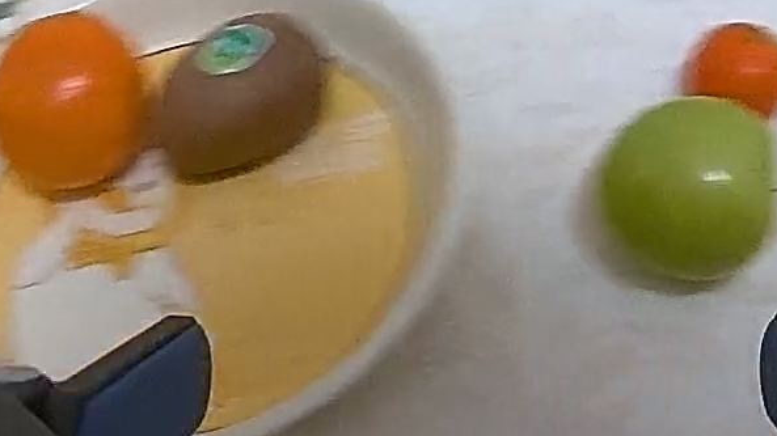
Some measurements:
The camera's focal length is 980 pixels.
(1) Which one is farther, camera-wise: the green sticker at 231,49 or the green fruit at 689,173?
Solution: The green sticker
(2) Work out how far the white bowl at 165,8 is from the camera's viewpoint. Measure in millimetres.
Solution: 361 mm
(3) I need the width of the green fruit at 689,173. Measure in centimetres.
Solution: 5.0 cm
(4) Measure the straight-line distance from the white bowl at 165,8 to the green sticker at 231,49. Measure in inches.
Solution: 2.6 in
